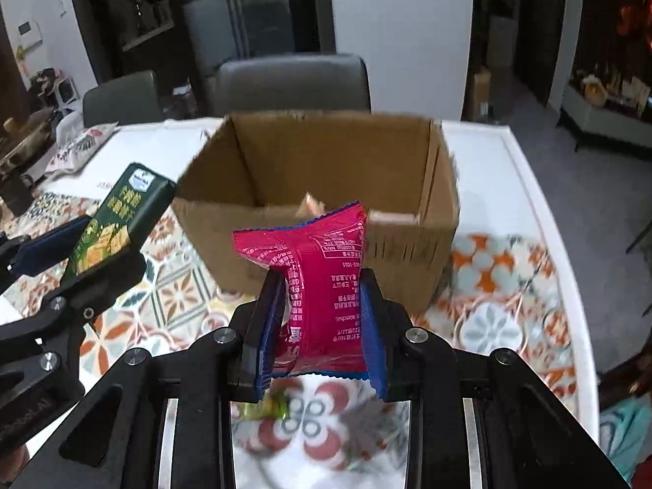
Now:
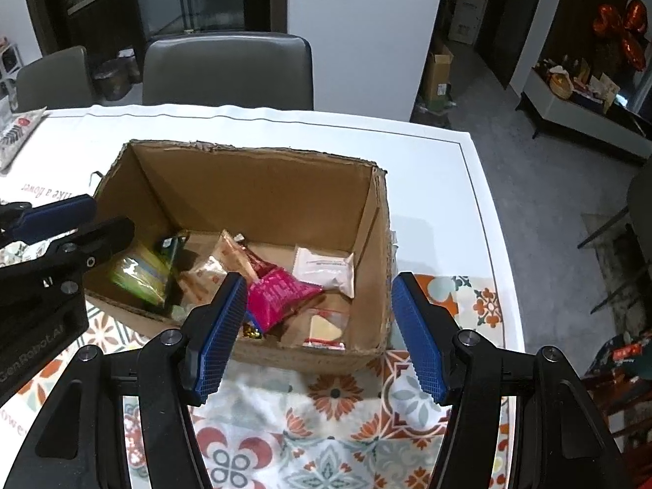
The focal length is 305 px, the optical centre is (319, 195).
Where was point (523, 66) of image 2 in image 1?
[558, 81]
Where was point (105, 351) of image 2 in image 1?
[183, 310]
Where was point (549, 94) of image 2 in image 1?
[586, 105]
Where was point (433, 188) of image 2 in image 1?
[482, 170]
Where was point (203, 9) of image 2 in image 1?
[255, 48]
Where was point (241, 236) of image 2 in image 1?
[322, 203]
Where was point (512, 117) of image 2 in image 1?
[553, 133]
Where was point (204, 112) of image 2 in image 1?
hidden
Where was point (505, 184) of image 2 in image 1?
[552, 196]
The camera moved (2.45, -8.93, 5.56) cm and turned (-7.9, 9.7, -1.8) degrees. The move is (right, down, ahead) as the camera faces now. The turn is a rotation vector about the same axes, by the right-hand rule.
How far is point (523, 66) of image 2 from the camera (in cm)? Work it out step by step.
In image 1: (558, 81)
Lens distortion: too large to triangulate
Depth: about 190.9 cm
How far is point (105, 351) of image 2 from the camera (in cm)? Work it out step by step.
In image 1: (183, 310)
Lens distortion: too large to triangulate
Depth: about 25.1 cm
